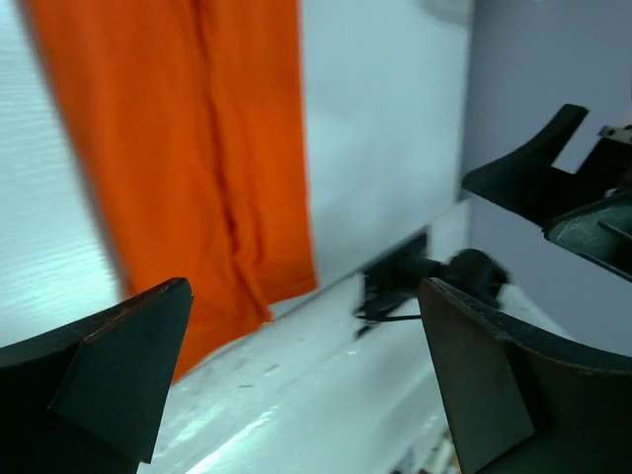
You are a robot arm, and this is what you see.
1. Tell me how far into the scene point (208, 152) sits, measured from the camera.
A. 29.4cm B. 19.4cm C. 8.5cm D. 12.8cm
A.
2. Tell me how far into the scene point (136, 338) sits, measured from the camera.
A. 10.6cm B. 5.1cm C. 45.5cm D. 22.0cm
A.
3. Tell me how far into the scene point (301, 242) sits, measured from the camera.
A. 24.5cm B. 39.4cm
B.
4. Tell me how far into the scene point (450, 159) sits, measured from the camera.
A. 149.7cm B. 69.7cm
B.
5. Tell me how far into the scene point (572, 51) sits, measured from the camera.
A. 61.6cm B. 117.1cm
A.
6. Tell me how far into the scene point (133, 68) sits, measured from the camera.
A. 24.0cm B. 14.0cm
A.
